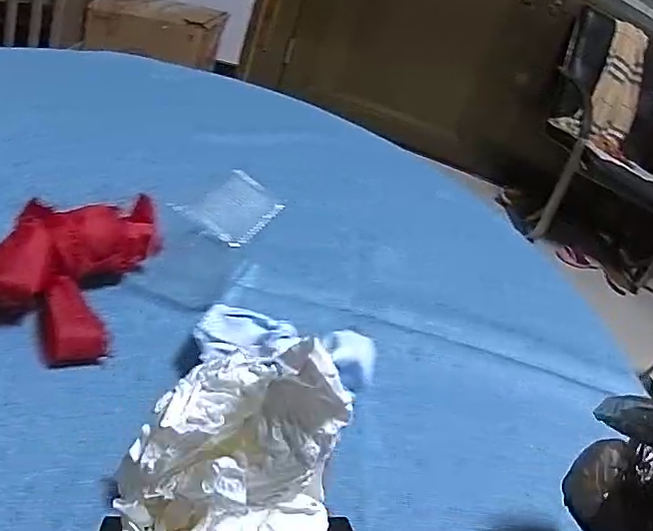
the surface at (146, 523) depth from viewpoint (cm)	10.2
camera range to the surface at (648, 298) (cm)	246.7
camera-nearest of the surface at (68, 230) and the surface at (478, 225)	surface at (68, 230)
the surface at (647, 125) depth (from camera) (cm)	251.2
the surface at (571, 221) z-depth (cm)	276.7
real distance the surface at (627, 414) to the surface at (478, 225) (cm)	41.3
